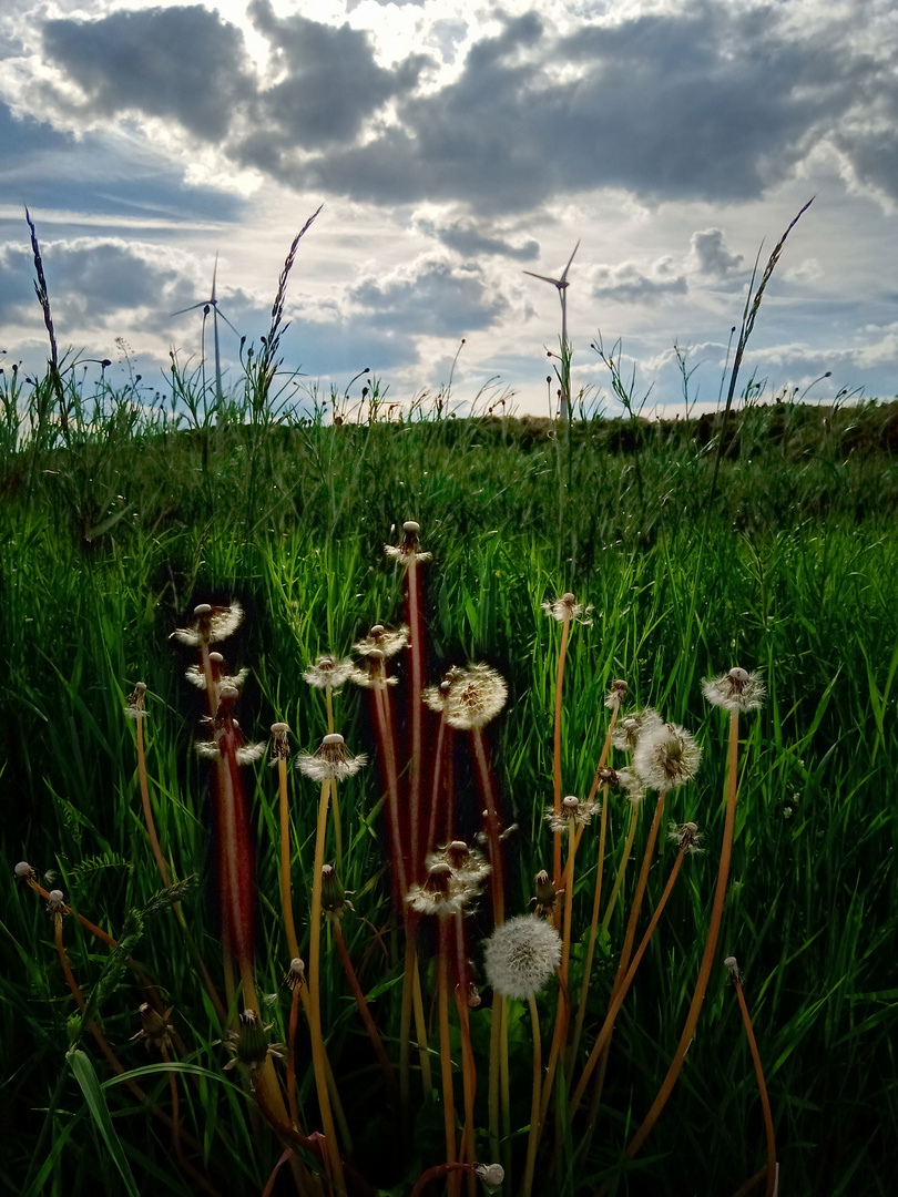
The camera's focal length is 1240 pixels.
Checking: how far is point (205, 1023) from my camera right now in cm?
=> Approximately 77.0 cm.
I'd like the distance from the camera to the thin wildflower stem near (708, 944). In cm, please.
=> It's roughly 64.1 cm from the lens.
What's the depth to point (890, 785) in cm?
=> Close to 94.7 cm.
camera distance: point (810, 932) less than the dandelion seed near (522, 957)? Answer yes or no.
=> no
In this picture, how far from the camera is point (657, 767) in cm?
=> Somewhere near 62.7 cm.
